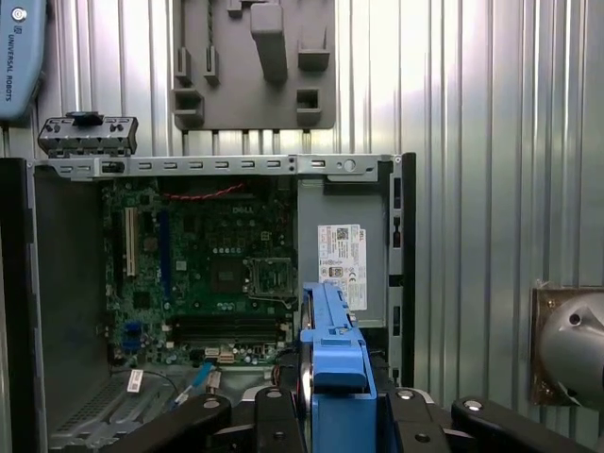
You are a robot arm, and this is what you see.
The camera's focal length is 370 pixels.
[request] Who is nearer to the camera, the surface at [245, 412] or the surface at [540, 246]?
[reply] The surface at [245, 412], I think.
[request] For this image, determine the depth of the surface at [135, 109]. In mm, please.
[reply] The surface at [135, 109] sits about 483 millimeters away.
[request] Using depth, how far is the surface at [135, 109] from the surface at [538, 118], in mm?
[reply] Somewhere around 525 millimeters.
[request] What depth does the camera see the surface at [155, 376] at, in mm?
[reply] 473 millimeters from the camera.
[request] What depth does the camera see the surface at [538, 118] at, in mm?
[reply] Estimated at 481 millimeters.
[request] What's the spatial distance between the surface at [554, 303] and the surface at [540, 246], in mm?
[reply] Around 75 millimeters, point to point.
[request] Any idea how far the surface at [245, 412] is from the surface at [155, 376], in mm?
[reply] Around 426 millimeters.
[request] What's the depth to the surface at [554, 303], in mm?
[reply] Its depth is about 482 millimeters.
